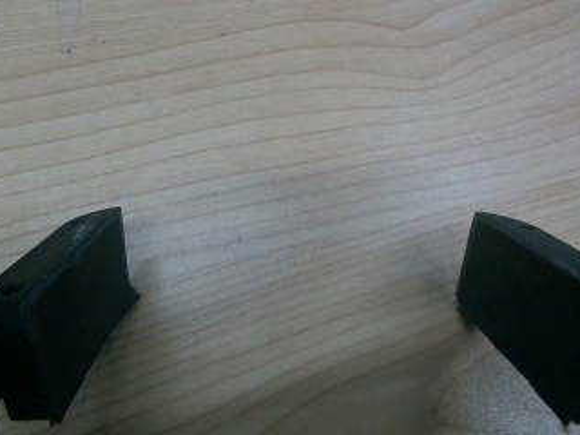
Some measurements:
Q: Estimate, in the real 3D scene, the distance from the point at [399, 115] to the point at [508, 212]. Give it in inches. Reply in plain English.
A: The point at [399, 115] and the point at [508, 212] are 1.7 in apart.
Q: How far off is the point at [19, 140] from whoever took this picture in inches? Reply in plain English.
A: From the look of it, the point at [19, 140] is 4.5 in from the camera.
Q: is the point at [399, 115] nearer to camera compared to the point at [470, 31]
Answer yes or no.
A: yes
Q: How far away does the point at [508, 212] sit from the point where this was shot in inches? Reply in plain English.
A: In camera coordinates, the point at [508, 212] has a depth of 4.5 in.
